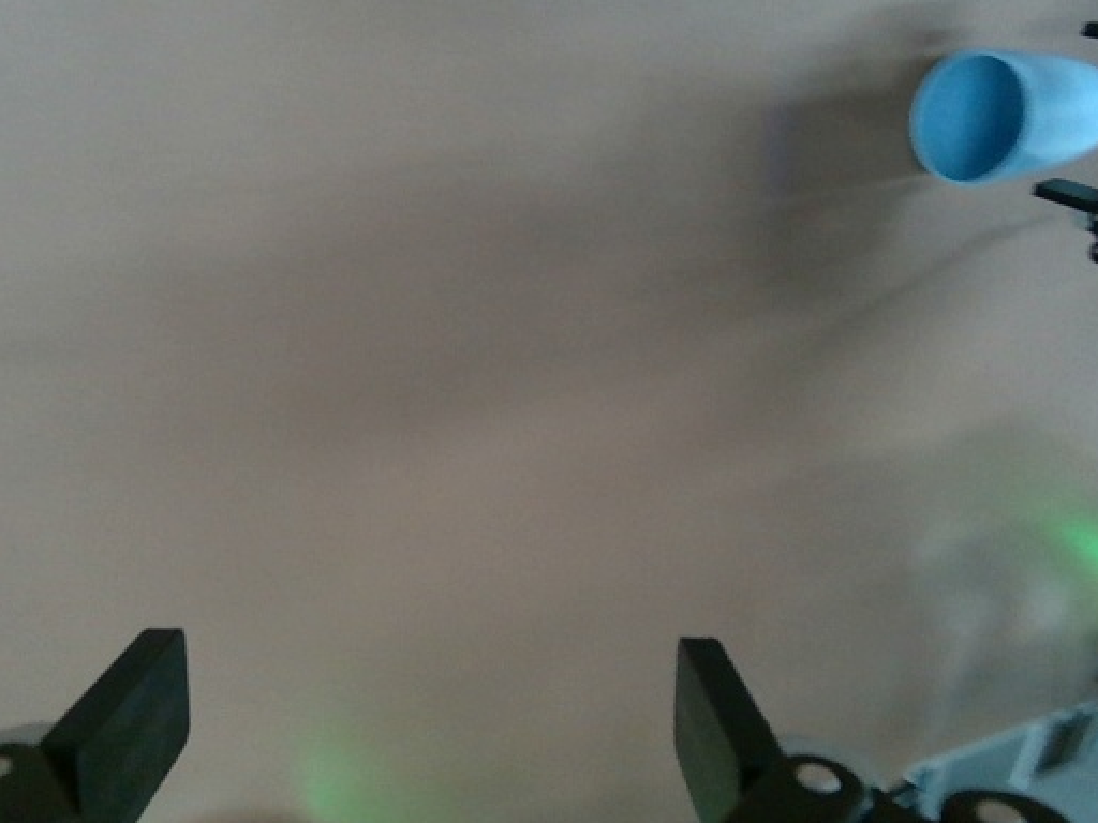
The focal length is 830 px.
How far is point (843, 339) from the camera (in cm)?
59.5
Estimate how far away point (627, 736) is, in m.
0.717
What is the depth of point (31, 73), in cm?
37.1
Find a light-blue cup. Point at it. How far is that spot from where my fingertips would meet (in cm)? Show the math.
Where the fingertips would meet: pixel (432, 683), depth: about 16.4 cm
Light-blue cup: pixel (1000, 114), depth: about 52.3 cm
Forward = object depth - fingertip depth = 52.3 - 16.4 = 35.9 cm
Right of the fingertips: about 33.7 cm
Down from the fingertips: about -22.4 cm
Total distance = sqrt(forward^2 + right^2 + down^2) = sqrt(35.9^2 + 33.7^2 + (-22.4)^2) = 54.1 cm
